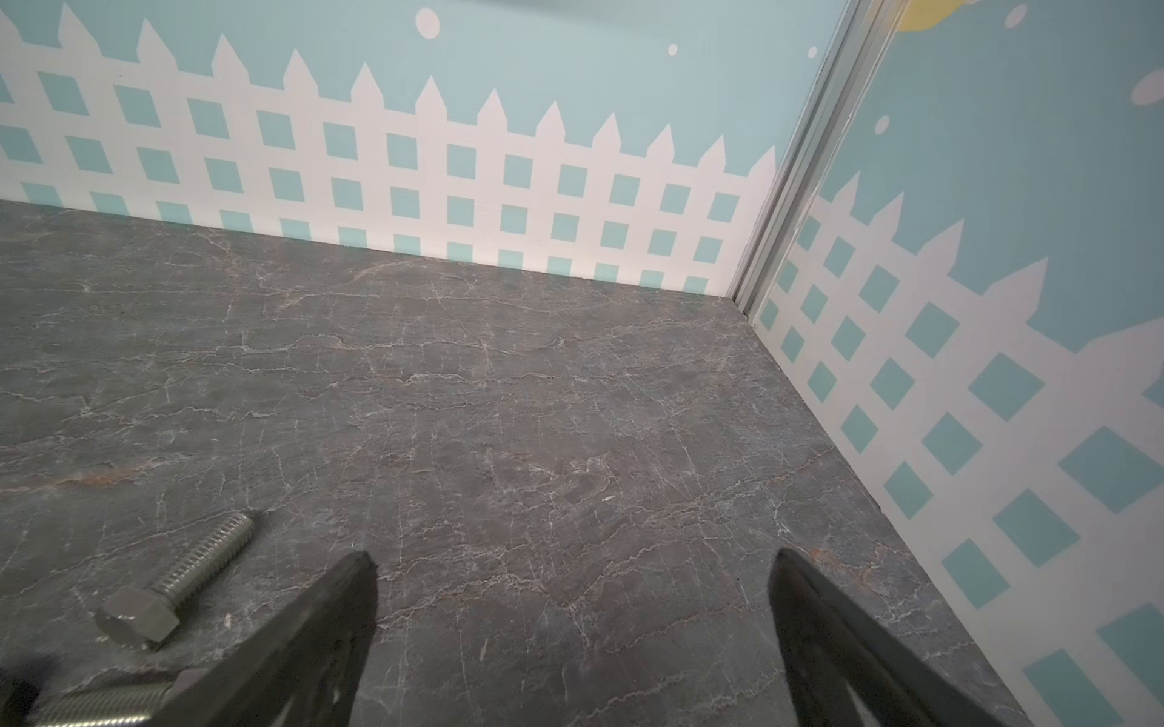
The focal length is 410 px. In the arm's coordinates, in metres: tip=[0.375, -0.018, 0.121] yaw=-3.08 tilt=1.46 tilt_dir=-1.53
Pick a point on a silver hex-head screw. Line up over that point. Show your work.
Silver hex-head screw: at (176, 579)
Spot straight below the gripper: below the picture
Gap right in the picture ≈ -0.148 m
Gap up in the picture ≈ 0.043 m
Picture right, in the arm's axes = (cos(yaw), sin(yaw)) = (cos(-3.08), sin(-3.08)) = (-0.998, -0.062)
Picture up, in the arm's axes = (-sin(yaw), cos(yaw)) = (0.062, -0.998)
Move = gap right × picture right + gap up × picture up = -0.148 × (-0.998, -0.062) + 0.043 × (0.062, -0.998) = (0.150, -0.034) m
Target = tip + move = (0.375, -0.018) + (0.150, -0.034) = (0.525, -0.052) m
Distance to move = √(0.150² + (-0.034)²) = 0.154 m
Already lined up (within 0.02 m)? 0.154 ≥ 0.02, so no
